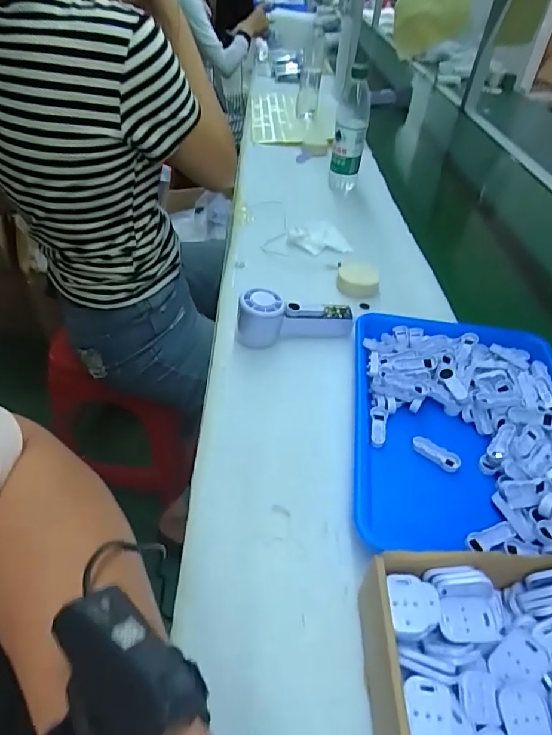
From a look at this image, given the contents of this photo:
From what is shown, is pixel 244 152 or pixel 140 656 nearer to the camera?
pixel 140 656

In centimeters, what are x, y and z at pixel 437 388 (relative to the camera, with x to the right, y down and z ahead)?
(18.7, 2.4, 52.4)

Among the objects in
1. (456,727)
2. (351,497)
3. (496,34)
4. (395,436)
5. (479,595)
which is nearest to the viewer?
(456,727)

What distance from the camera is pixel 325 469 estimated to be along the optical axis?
453mm

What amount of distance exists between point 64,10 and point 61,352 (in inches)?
25.34

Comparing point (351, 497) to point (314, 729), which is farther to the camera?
point (351, 497)

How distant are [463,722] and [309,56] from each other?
1759mm

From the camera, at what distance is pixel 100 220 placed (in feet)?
2.258

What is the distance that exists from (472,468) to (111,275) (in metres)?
0.609

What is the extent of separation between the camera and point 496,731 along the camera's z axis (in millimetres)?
298

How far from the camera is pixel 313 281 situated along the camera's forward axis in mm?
738

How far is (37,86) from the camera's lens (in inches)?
22.40

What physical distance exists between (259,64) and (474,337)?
2171mm

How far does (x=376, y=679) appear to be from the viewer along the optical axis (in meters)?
0.302

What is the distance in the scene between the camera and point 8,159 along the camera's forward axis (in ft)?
2.132

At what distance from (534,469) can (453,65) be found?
2337mm

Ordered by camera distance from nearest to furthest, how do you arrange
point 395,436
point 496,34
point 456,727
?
point 456,727 → point 395,436 → point 496,34

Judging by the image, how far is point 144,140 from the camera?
2.050ft

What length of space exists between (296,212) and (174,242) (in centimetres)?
38.9

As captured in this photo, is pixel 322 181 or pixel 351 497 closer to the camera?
pixel 351 497

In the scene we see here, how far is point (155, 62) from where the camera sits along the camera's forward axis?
584mm

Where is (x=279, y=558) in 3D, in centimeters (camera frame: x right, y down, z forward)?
(0.3, 16.5, 39.3)

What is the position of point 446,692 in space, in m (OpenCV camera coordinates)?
(0.110, 0.210, 0.293)
